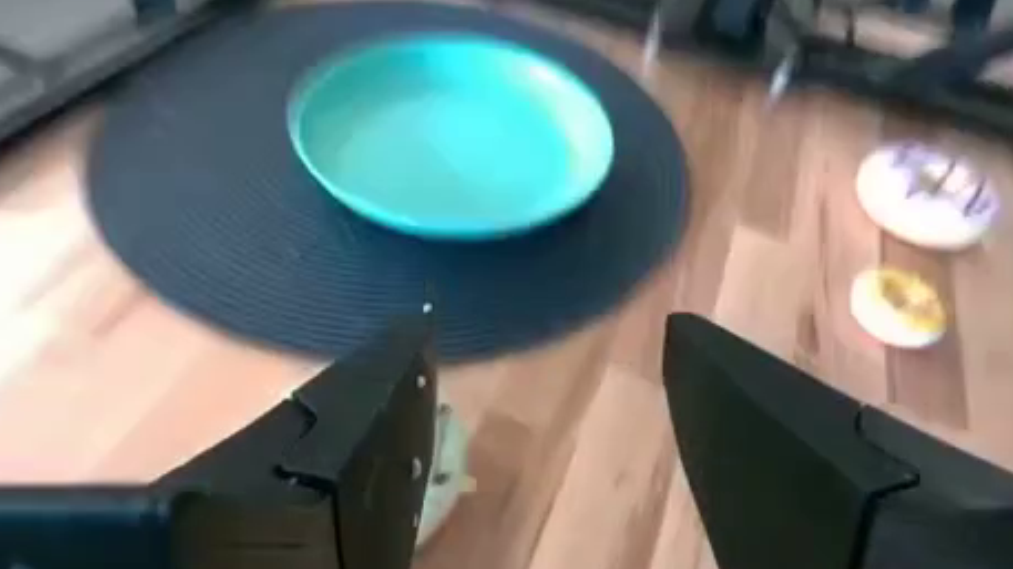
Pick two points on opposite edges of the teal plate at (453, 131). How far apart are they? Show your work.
True size: about 20.0 cm
Opposite edges: (291, 136), (610, 136)
Size in pixels = 610 - 291 = 319 px
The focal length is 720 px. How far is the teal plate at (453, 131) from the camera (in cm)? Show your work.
Distance = focal length * true size / size in pixels = 720 * 20.0 / 319 = 45.1 cm
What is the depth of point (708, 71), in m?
0.601
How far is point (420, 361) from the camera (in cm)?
8.6
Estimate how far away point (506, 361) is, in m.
0.359
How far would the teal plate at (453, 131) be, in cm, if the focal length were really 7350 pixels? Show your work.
Distance = focal length * true size / size in pixels = 7350 * 20.0 / 319 = 460.8 cm
